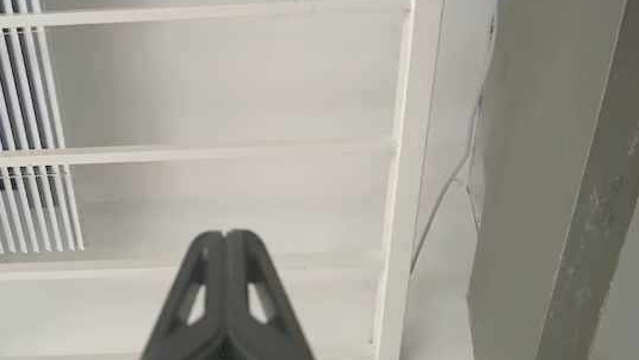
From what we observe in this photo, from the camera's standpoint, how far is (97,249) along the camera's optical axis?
1.019 meters

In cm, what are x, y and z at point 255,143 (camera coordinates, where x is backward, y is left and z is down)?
(-81.5, 8.6, -5.0)

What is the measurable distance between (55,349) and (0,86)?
479 millimetres

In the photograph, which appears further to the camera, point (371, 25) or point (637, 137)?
point (371, 25)

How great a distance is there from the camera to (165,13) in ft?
2.340

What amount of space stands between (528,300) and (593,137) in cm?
26.4

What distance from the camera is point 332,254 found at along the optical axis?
90.0cm

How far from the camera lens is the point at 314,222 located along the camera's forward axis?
3.638 ft

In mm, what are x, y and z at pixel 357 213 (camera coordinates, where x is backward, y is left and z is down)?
(-1112, -70, 65)

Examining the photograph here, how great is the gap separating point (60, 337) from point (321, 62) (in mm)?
662

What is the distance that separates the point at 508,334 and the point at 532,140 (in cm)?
29.4

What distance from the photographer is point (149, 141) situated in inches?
40.21

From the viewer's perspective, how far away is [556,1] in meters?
0.772

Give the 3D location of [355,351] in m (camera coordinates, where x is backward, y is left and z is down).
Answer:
(-0.994, -0.062, 0.288)

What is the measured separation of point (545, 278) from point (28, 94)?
2.401ft

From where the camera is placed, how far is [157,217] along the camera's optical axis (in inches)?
41.61

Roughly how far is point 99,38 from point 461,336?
0.804 m

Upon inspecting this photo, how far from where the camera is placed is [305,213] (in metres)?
1.101

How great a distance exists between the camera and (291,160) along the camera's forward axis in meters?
1.064
